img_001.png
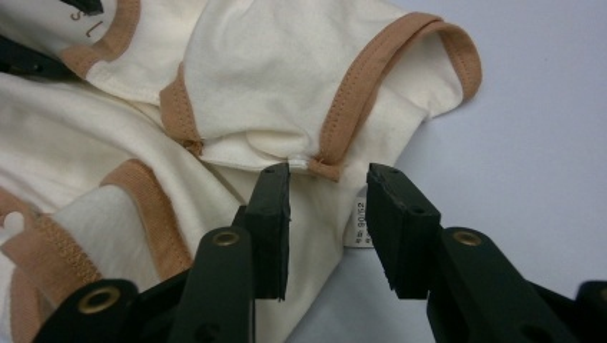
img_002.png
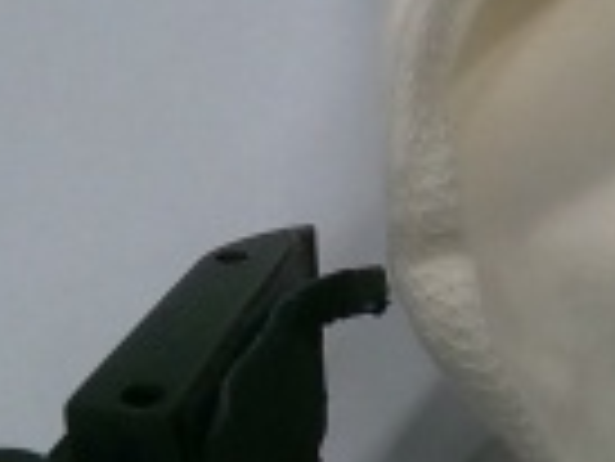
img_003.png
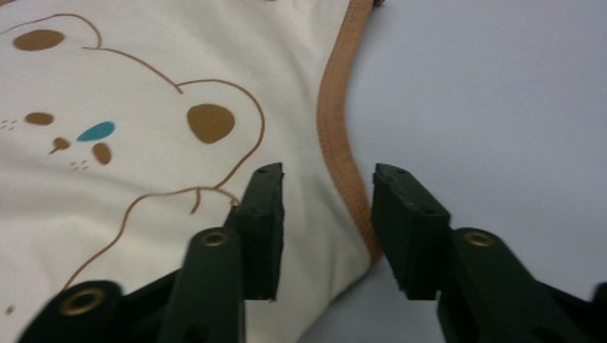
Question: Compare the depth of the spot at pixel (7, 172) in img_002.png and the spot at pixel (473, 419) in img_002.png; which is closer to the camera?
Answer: The spot at pixel (473, 419) in img_002.png

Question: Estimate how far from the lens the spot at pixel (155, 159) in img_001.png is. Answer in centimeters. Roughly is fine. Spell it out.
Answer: Eleven centimetres

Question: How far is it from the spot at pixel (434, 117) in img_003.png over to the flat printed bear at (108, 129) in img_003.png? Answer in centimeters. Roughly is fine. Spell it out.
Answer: Fifteen centimetres

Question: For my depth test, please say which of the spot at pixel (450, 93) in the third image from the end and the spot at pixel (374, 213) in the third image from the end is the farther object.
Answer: The spot at pixel (450, 93) in the third image from the end

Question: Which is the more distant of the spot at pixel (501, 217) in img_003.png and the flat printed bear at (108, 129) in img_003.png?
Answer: The flat printed bear at (108, 129) in img_003.png

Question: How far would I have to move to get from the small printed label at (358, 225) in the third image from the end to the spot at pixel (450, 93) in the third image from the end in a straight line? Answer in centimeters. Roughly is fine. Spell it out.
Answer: Nine centimetres

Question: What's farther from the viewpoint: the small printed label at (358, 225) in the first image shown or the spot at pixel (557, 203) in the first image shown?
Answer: The spot at pixel (557, 203) in the first image shown

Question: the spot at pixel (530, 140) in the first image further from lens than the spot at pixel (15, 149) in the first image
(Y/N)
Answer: Y

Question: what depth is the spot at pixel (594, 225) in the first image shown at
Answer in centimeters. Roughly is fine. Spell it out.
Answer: Thirteen centimetres

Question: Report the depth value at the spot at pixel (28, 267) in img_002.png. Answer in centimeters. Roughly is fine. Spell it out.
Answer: Fourteen centimetres

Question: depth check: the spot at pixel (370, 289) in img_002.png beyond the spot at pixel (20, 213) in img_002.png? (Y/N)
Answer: N

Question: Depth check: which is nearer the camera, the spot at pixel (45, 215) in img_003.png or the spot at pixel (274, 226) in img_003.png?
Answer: The spot at pixel (274, 226) in img_003.png

